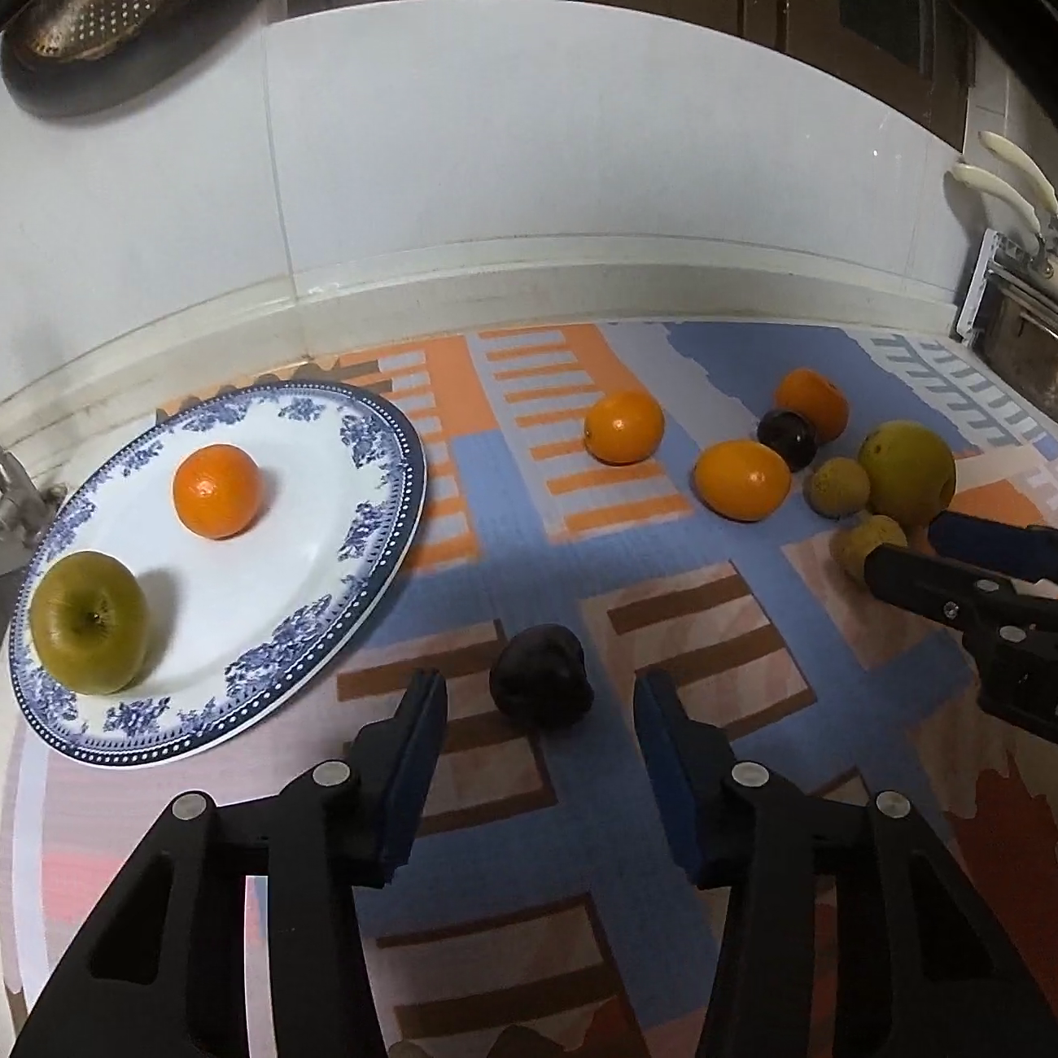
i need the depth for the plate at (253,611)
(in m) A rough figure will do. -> 0.15 m
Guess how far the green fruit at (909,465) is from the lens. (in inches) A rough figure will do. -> 6 in
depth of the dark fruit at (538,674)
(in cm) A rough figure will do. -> 12 cm
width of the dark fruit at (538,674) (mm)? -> 25 mm
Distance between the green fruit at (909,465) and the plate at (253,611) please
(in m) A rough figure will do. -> 0.26 m
